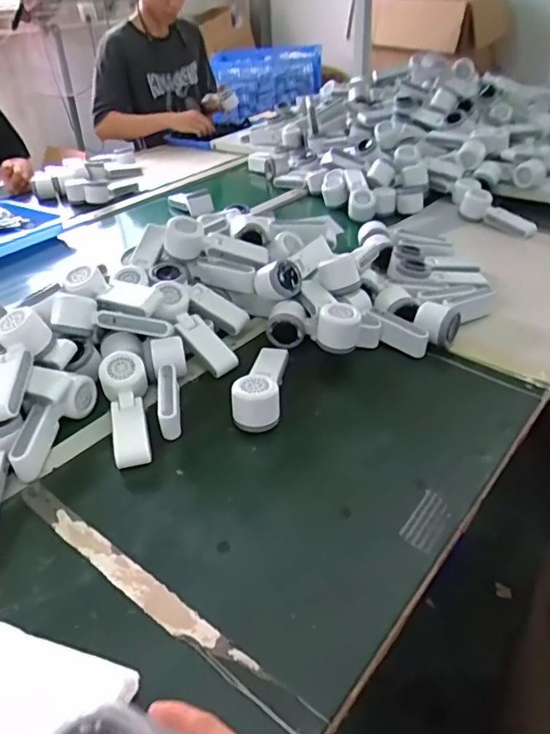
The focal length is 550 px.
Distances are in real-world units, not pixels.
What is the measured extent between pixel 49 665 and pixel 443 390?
57.4cm

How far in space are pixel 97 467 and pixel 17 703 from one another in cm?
27.7

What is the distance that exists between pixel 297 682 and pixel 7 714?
0.219m

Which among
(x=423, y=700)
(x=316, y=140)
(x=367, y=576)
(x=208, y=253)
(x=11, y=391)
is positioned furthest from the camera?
(x=316, y=140)

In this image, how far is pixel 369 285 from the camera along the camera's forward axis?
88.3cm

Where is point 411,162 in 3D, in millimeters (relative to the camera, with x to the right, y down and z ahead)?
(311, -467, 1254)

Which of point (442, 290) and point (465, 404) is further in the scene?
point (442, 290)

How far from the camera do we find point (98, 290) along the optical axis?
0.801 meters

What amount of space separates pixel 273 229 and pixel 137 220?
65.5 cm

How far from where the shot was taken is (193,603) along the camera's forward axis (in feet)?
1.654

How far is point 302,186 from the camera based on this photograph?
4.633 feet

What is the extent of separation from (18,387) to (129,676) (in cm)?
36.4

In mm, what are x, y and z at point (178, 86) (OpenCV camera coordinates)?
(-348, -1013, 1986)

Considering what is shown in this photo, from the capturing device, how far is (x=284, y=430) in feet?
2.271

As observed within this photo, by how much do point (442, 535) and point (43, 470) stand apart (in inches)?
17.81

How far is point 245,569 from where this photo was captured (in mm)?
531

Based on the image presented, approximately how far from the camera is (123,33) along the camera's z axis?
1.786m

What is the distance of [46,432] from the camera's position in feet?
2.205

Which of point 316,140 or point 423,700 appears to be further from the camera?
point 316,140

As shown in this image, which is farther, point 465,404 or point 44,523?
point 465,404

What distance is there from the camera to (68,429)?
718 mm

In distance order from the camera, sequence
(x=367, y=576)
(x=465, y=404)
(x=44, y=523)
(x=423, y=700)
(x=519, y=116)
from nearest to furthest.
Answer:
(x=367, y=576) < (x=44, y=523) < (x=465, y=404) < (x=423, y=700) < (x=519, y=116)

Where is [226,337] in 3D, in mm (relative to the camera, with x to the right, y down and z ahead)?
(-74, -45, 842)
